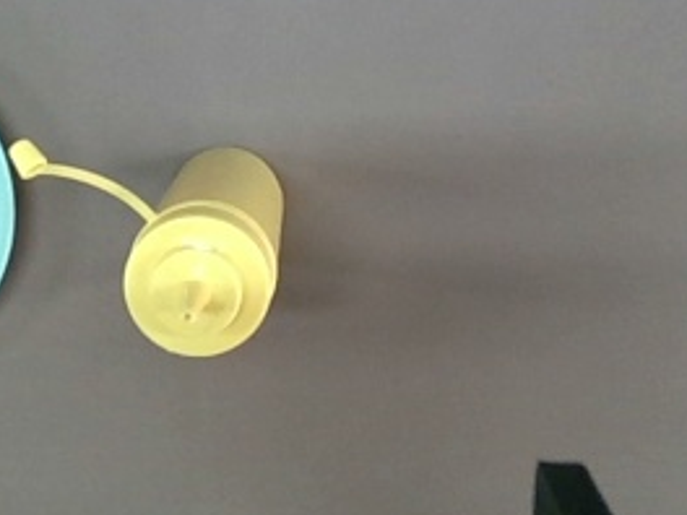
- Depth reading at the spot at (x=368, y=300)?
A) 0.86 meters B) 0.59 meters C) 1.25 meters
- B
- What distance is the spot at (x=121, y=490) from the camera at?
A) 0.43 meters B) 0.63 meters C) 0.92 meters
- B
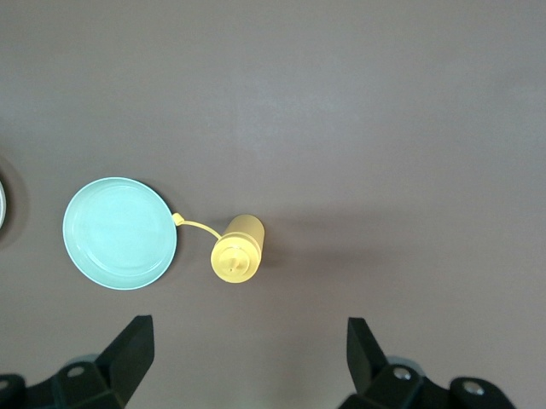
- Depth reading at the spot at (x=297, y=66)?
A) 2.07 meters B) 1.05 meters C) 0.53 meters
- C
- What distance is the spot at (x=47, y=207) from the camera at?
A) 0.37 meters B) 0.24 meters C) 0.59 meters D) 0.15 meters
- C
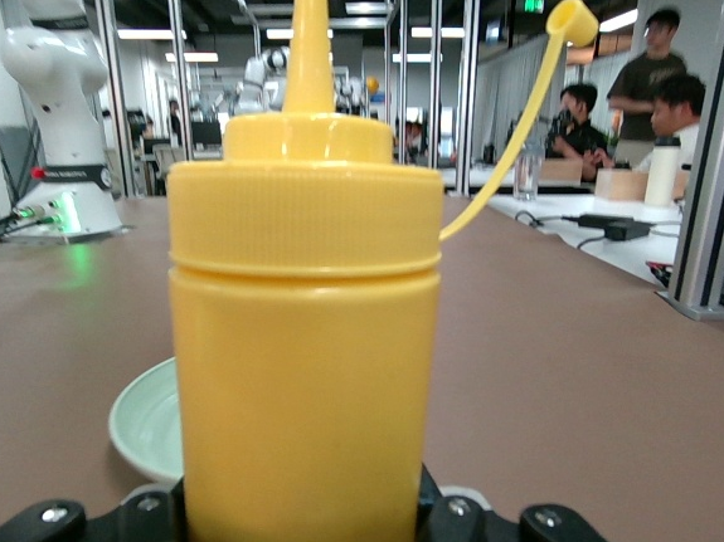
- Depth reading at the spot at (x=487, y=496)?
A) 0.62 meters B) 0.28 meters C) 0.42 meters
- B
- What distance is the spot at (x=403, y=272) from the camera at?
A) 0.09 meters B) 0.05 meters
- A
